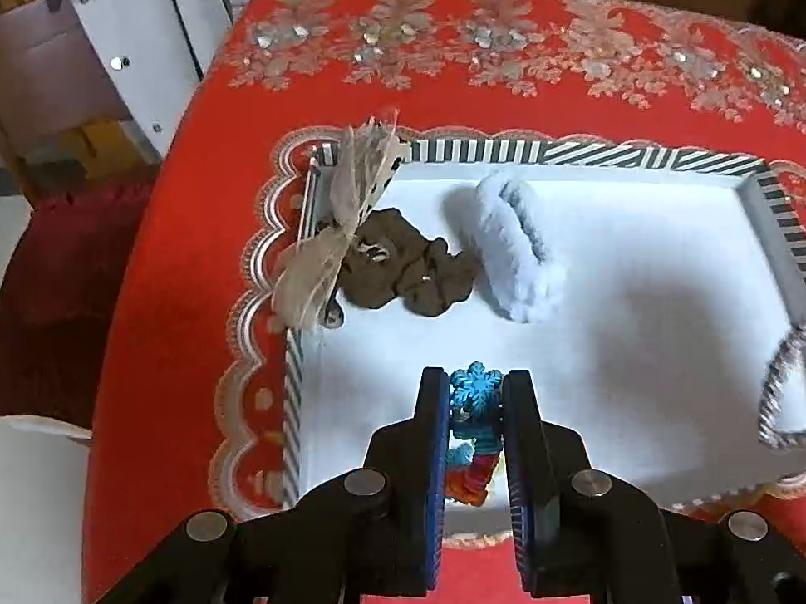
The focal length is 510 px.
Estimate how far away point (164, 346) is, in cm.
26.0
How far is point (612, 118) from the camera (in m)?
0.401
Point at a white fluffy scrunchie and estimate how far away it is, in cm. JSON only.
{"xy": [508, 233], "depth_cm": 26.9}
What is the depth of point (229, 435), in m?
0.238
